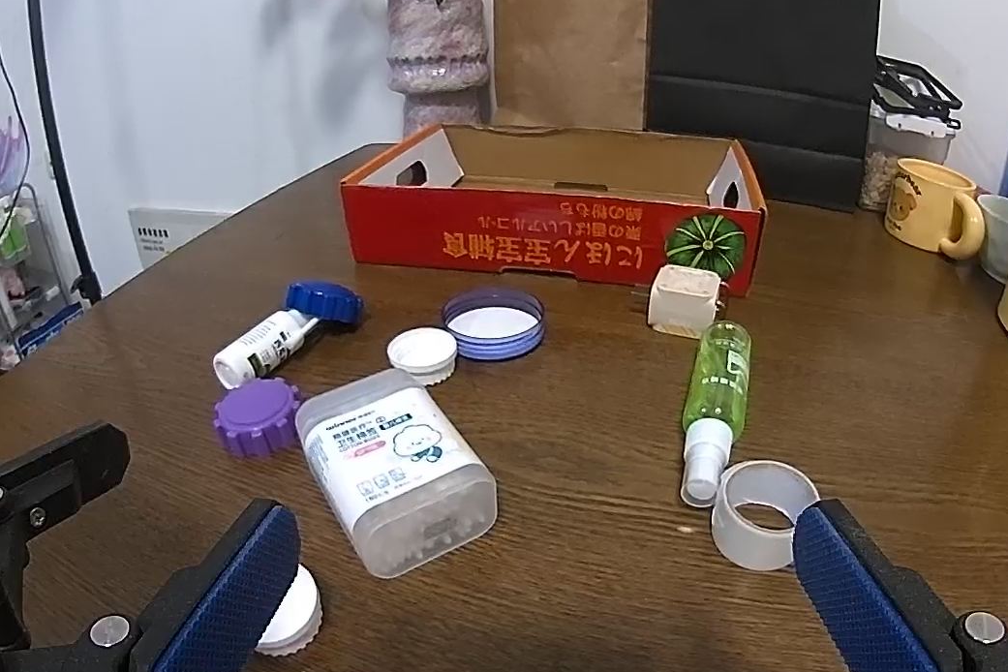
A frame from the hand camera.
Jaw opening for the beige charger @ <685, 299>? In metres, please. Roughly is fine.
My estimate is 0.04 m.
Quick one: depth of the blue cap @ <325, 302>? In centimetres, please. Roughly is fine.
The blue cap @ <325, 302> sits about 36 cm away.
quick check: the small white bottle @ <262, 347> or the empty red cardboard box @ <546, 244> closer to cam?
The small white bottle is the nearer one.
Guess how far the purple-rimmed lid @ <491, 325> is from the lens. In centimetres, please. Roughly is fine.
39 cm from the camera.
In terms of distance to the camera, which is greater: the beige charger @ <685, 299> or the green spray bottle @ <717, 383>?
The more distant is the beige charger.
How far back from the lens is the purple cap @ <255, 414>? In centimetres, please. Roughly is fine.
Around 29 cm.
